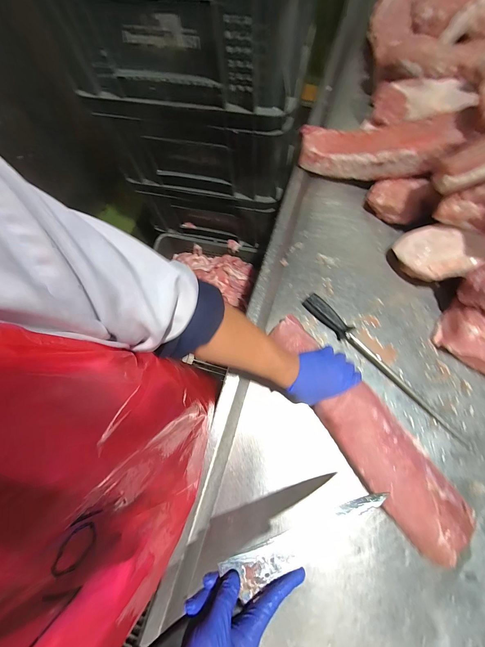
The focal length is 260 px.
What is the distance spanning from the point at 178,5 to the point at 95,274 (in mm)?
530

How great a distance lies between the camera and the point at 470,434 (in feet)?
1.657

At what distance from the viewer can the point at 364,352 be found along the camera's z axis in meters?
0.561

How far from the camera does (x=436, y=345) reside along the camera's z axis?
0.562 meters

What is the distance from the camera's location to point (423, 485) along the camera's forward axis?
0.439m

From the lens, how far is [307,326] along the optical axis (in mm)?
592

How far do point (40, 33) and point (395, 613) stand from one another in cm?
125.3

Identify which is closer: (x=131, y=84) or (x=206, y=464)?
(x=206, y=464)

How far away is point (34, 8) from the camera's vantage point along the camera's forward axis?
492 millimetres

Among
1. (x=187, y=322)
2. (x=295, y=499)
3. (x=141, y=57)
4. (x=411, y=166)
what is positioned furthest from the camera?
(x=411, y=166)

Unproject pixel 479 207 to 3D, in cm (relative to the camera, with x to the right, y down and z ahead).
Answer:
(45.9, -22.6, 51.2)

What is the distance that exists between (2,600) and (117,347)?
18.0cm

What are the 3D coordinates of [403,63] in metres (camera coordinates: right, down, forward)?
(0.433, -0.697, 0.707)

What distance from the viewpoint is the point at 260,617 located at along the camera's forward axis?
0.962 ft

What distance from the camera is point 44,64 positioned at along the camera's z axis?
1.976 feet

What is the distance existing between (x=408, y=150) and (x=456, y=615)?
34.26 inches

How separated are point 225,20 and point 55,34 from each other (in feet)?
1.202

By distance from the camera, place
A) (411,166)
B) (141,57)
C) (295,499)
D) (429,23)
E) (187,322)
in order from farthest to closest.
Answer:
(429,23) → (411,166) → (141,57) → (295,499) → (187,322)

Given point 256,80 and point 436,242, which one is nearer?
point 256,80

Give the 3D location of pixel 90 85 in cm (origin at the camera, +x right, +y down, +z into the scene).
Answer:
(-36.1, -56.8, 62.9)

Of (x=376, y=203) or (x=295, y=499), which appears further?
(x=376, y=203)

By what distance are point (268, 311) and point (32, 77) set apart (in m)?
0.806

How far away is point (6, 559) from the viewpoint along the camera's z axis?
6.05 inches
